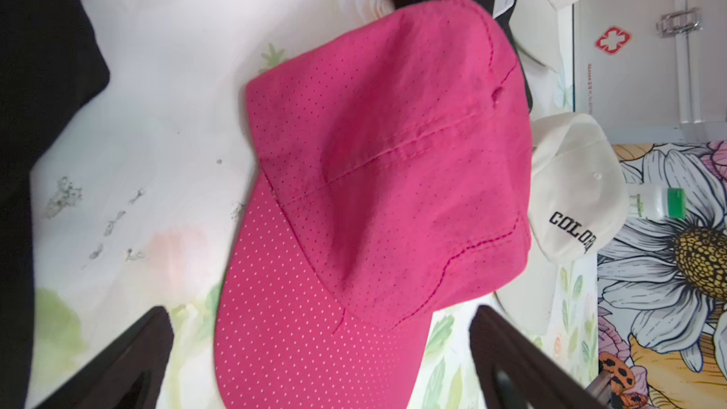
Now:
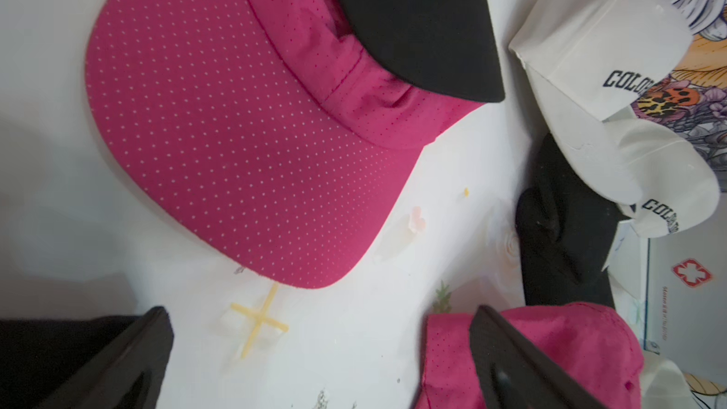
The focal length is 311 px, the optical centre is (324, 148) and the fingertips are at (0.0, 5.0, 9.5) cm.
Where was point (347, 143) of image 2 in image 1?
out of view
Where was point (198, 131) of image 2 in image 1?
out of view
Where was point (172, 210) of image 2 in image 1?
out of view
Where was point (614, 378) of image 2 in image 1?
[456, 58]
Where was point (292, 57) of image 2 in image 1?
out of view
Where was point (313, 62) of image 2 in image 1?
out of view
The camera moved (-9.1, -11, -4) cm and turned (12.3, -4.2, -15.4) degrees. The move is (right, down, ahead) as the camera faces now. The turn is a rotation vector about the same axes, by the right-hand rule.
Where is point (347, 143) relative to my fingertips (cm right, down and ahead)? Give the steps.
Same point in image 1: out of view, so can't triangulate
Depth ≈ 15.5 cm
Right of the camera = (x - centre x) × depth / focal length = (347 - 324) × 15.5 / 311 = 1.1 cm
Down from the camera = (y - centre y) × depth / focal length = (143 - 148) × 15.5 / 311 = -0.2 cm
From the fingertips = (right, down, depth) - fingertips = (1.1, -0.2, 15.5) - (0.0, 5.0, 9.5) = (1.1, -5.2, 6.0) cm
Would closing now pinch that exact spot? no
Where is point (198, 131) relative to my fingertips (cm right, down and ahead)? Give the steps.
Same point in image 1: out of view, so can't triangulate
Depth ≈ 12.4 cm
Right of the camera = (x - centre x) × depth / focal length = (198 - 324) × 12.4 / 311 = -5.0 cm
Down from the camera = (y - centre y) × depth / focal length = (131 - 148) × 12.4 / 311 = -0.7 cm
From the fingertips = (right, down, depth) - fingertips = (-5.0, -0.7, 12.4) - (0.0, 5.0, 9.5) = (-5.0, -5.7, 2.9) cm
Would closing now pinch that exact spot? no
